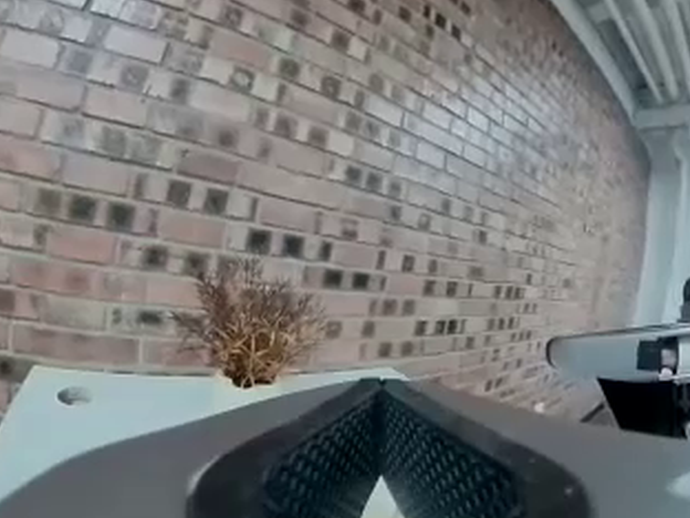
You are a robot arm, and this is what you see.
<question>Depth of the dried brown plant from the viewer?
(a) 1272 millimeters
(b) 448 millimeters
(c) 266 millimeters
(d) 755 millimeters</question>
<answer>b</answer>
